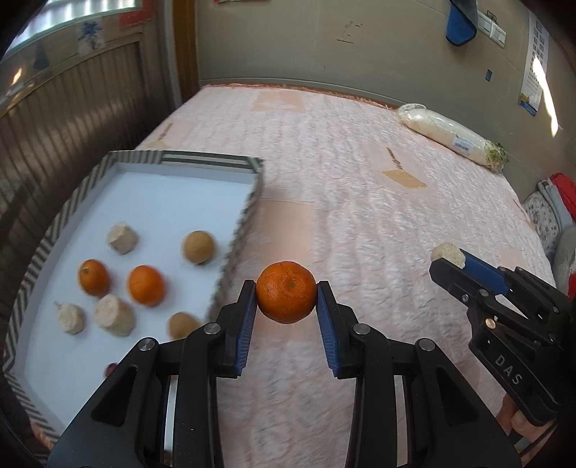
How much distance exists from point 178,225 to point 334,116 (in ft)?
1.167

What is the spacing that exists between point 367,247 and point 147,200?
241 millimetres

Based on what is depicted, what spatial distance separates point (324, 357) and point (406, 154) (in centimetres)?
34.6

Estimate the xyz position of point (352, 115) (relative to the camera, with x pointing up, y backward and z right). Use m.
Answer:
(0.248, -0.398, 0.140)

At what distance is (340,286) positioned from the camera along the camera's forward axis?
0.176m

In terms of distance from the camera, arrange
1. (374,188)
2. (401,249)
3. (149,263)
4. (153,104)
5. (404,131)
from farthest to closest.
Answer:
(153,104)
(404,131)
(374,188)
(401,249)
(149,263)

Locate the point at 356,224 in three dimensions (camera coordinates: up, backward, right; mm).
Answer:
(11, -218, 73)

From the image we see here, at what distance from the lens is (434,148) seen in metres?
0.363

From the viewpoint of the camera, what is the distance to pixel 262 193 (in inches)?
9.17

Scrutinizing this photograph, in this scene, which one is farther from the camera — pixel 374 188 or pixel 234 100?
pixel 234 100

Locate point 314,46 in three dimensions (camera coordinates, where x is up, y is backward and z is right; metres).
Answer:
(0.564, -0.483, 0.090)

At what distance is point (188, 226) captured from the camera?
0.652 feet

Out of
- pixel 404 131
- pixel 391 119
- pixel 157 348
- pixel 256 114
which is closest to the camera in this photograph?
pixel 157 348

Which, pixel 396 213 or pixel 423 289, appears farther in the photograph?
pixel 396 213

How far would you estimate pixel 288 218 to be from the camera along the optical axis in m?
0.215

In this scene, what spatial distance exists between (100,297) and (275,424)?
178 millimetres

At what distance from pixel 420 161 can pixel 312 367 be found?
364 millimetres

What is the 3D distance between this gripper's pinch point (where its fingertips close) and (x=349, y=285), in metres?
0.072

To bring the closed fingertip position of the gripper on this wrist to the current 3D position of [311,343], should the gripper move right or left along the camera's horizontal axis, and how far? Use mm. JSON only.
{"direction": "right", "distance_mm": 20}

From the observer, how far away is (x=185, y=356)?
0.060 metres

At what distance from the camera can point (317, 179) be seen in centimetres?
25.5

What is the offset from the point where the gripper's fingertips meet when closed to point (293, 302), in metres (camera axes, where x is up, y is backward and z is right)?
(0.002, 0.026, 0.005)

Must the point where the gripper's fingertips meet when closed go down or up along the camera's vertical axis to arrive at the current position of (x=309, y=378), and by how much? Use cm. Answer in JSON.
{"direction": "down", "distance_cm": 6.5}

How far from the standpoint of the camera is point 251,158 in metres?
0.212

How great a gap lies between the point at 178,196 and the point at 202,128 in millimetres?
168

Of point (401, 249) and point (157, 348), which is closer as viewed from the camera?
point (157, 348)

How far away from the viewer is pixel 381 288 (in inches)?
6.97
